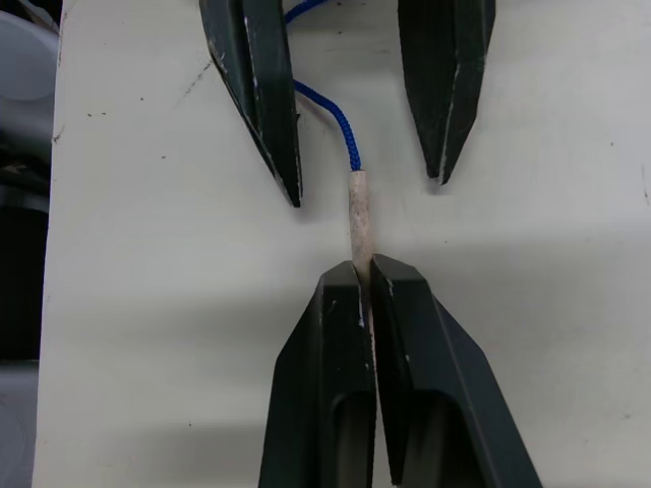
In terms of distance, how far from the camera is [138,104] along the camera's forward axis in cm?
11.6

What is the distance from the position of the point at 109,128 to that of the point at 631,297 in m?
0.149

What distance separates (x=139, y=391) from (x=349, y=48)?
0.362 feet

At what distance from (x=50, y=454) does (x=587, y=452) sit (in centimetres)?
12.9

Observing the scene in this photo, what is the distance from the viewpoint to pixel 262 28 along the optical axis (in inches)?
3.09

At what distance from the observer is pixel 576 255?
0.335 feet

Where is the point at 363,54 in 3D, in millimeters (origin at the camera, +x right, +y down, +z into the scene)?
(11, -55, 117)

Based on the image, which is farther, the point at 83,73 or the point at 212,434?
the point at 83,73

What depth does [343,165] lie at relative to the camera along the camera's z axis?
10.9 cm

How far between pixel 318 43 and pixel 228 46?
0.152ft

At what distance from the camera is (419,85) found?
0.103 m

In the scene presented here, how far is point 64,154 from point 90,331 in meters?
0.052

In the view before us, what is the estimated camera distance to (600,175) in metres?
0.108

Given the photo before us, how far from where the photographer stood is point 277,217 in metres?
0.106

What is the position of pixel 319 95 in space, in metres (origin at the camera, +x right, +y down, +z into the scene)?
(-0.001, -0.041, 0.112)

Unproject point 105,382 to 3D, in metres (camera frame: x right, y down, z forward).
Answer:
(-0.055, 0.036, 0.099)

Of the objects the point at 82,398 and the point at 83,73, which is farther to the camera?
the point at 83,73

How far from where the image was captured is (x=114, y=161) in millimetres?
112

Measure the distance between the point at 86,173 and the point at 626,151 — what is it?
0.151m

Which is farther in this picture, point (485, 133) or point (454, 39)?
point (485, 133)

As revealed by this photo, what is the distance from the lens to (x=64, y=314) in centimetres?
10.3
